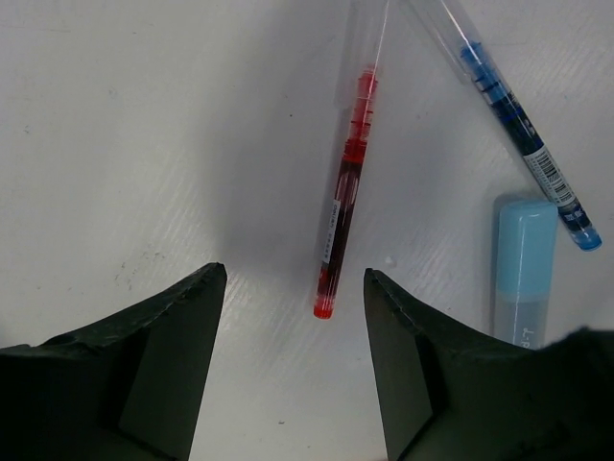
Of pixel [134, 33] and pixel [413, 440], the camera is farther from pixel [134, 33].
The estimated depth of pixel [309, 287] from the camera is 7.3 inches.
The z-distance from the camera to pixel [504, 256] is 6.7 inches.
